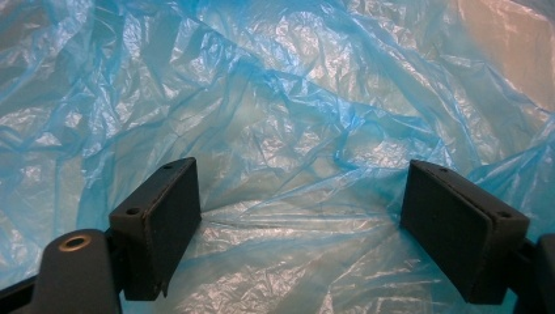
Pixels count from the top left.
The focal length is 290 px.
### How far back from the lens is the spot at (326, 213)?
Close to 4.8 inches.

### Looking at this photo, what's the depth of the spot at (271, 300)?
4.2 inches, roughly.

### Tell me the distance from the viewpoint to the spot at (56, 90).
About 5.2 inches from the camera.

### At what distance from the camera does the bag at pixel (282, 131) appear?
The camera is 5.2 inches from the bag at pixel (282, 131).

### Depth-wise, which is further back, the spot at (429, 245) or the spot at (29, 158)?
That would be the spot at (29, 158).

